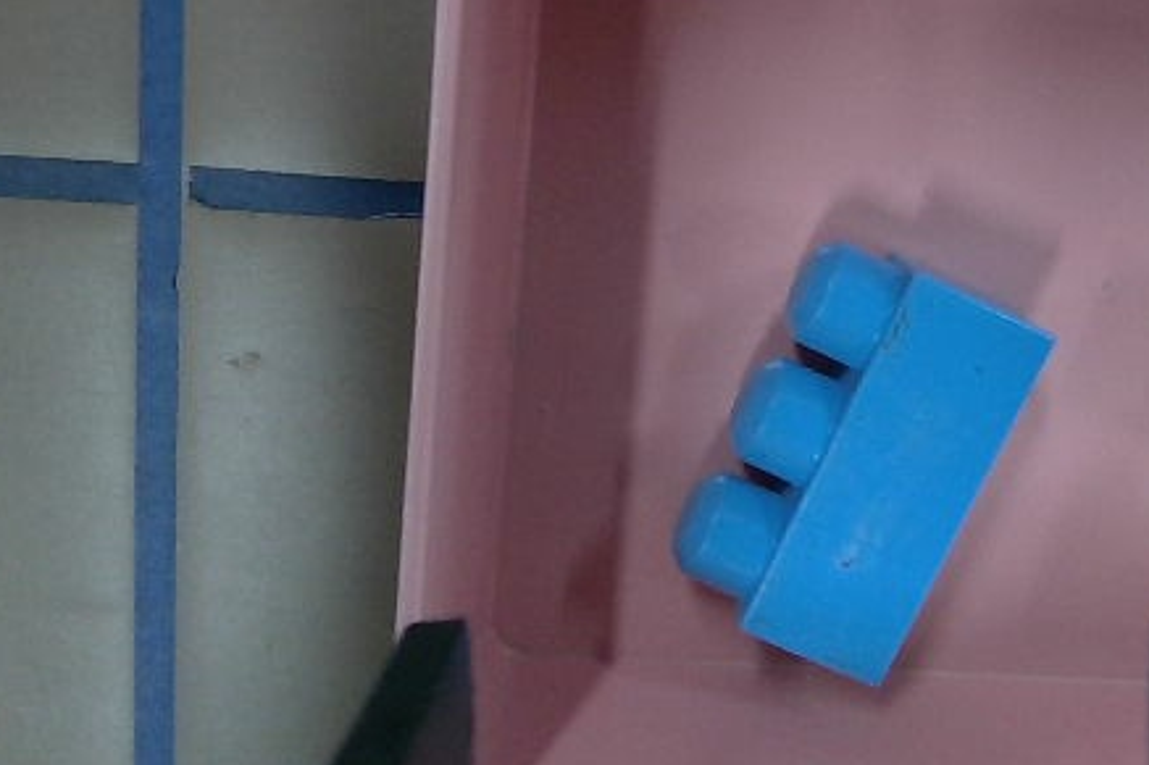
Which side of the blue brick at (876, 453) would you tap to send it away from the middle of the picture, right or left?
Left
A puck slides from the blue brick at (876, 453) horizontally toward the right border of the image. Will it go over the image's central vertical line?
No
